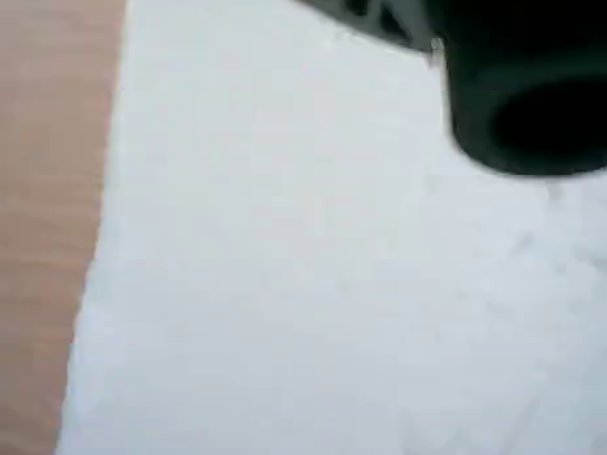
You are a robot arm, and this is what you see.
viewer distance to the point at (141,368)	22.9 centimeters
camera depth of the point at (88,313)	22.6 centimeters
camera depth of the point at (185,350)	22.9 centimeters
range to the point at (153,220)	22.0 centimeters
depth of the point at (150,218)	22.0 centimeters
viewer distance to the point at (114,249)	22.2 centimeters
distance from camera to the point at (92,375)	22.8 centimeters
